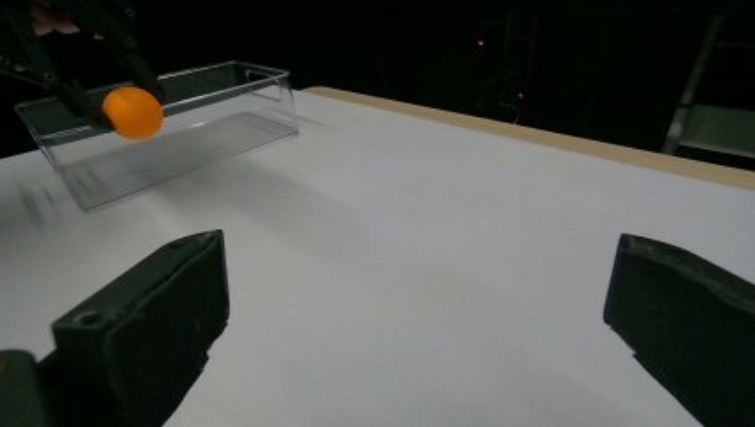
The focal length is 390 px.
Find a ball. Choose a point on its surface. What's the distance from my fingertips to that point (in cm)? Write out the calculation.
Where the fingertips would meet: at (407, 235), depth ~ 11.2 cm
Ball: at (134, 112), depth ~ 28.9 cm
Ahead = object depth - fingertip depth = 28.9 - 11.2 = 17.7 cm
Right of the fingertips ~ -19.1 cm
Down from the fingertips ~ -8.2 cm
Straight-line distance = sqrt(ahead**2 + right**2 + down**2) = sqrt(17.7**2 + (-19.1)**2 + (-8.2)**2) = 27.3 cm
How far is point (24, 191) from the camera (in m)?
0.427
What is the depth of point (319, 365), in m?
0.205
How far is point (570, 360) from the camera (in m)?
0.195
